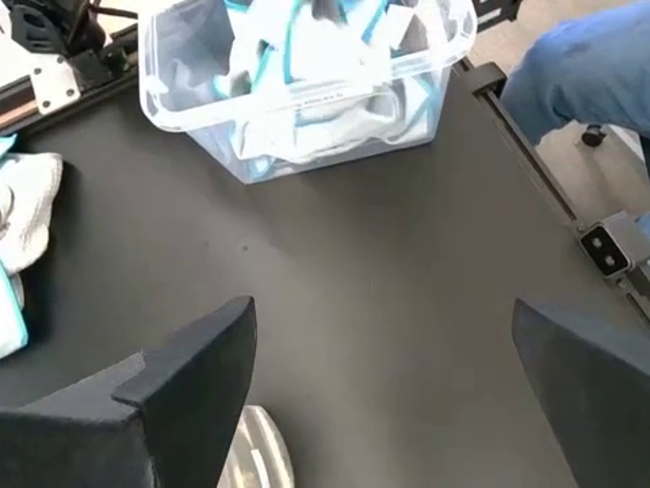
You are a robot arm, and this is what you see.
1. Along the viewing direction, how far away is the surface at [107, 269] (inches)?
~18 in.
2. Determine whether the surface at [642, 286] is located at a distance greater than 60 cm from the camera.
No.
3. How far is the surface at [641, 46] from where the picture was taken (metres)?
~0.68 m.
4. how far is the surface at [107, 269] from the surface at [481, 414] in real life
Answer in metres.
~0.39 m.
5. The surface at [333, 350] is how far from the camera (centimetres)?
~40 cm.
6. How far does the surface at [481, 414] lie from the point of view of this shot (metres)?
~0.36 m.
